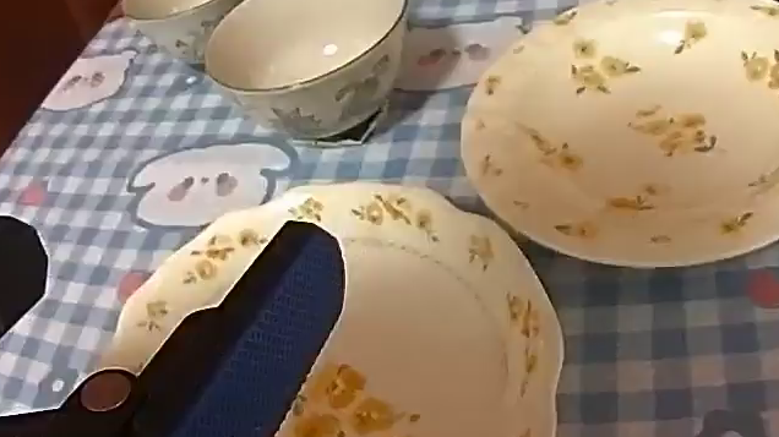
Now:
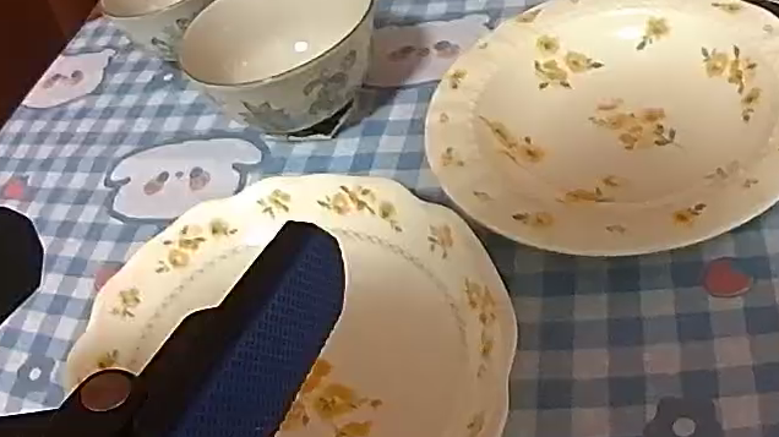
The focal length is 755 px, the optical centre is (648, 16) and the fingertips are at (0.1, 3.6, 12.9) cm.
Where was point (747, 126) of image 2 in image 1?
out of view
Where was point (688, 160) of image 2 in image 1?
[731, 167]
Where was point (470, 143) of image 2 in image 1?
[508, 151]
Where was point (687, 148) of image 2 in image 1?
[729, 155]
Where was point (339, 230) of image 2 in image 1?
[367, 237]
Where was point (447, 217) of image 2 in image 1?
[486, 226]
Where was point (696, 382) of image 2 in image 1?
[743, 394]
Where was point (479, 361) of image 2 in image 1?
[524, 376]
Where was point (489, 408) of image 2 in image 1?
[536, 425]
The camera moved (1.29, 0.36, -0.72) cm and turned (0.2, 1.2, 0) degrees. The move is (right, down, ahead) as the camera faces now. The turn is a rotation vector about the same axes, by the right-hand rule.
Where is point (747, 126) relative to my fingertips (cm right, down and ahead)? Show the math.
Match in image 1: out of view, so can't triangulate
Depth by eye ~ 38.5 cm
Right of the camera = (x - centre x) * depth / focal length = (747 - 648) * 38.5 / 755 = 5.0 cm
Down from the camera = (y - centre y) * depth / focal length = (126 - 16) * 38.5 / 755 = 5.6 cm
From the fingertips = (right, down, depth) - fingertips = (5.0, 5.6, 38.5) - (0.1, 3.6, 12.9) = (4.9, 2.0, 25.6) cm
Between the fingers? no
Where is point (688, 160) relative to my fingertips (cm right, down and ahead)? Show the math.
Match in image 1: (731, 167)
Lens distortion: small
Without the rotation = (731, 167) rotated by (-0.2, -1.2, 0) degrees = (715, 169)
Parallax in x = 715 - 688 = 27 px
Pixels from centre = 715 - 648 = 67 px
Depth = (focal length * move right - pixels from centre * move ahead) / parallax = (755 * 1.29 - 67 * (-0.72)) / 27 = (973.95 - (-48.24)) / 27 = 1022.19 / 27 = 37.9 cm
Right of the camera ~ 2.1 cm
Down from the camera ~ 7.4 cm
From the fingertips = (right, down, depth) - fingertips = (2.1, 7.4, 37.9) - (0.1, 3.6, 12.9) = (2.0, 3.8, 25.0) cm
Between the fingers? no
